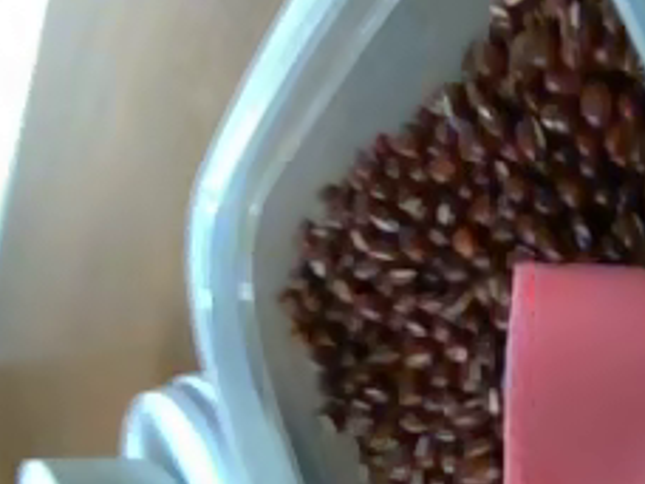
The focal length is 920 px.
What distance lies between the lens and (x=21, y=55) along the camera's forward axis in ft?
2.30

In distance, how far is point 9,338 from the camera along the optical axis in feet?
3.13

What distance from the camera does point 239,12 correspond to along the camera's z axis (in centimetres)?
37.8

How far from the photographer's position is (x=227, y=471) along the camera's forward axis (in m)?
0.36

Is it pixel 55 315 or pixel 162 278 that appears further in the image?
pixel 55 315

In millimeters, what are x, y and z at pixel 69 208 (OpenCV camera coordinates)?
(-163, -21, 665)

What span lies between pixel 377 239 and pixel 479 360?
0.04 meters

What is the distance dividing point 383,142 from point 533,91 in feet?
0.15

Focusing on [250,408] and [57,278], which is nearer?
[250,408]

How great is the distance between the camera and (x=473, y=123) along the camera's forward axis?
0.560 feet

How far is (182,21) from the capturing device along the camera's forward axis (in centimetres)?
43.5

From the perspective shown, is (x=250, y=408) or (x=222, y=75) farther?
(x=222, y=75)

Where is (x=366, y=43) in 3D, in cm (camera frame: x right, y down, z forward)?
(0.8, -3.5, 16.6)

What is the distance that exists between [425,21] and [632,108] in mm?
41

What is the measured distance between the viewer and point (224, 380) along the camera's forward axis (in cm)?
22.4

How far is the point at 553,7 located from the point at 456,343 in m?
0.07

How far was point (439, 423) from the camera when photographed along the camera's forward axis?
190 mm

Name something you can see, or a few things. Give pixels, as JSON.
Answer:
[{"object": "scoop", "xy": [601, 423]}]
